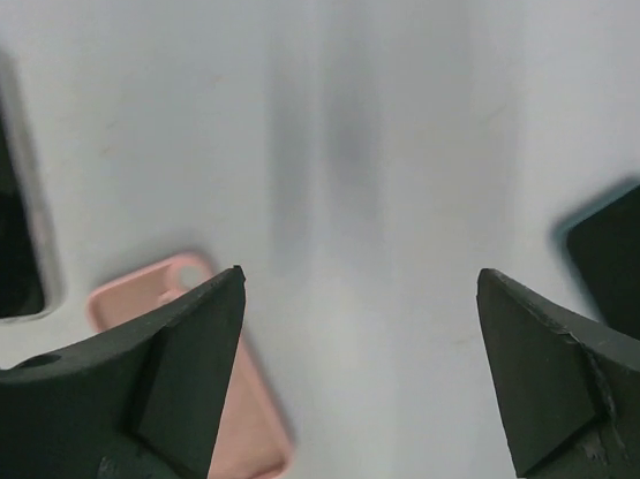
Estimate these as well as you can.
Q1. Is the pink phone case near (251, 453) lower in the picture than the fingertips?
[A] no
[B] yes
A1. B

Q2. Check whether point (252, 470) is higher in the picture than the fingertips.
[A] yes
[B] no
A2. B

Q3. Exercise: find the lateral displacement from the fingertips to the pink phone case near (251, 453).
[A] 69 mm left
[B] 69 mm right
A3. A

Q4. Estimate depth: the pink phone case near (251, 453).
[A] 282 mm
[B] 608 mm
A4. A

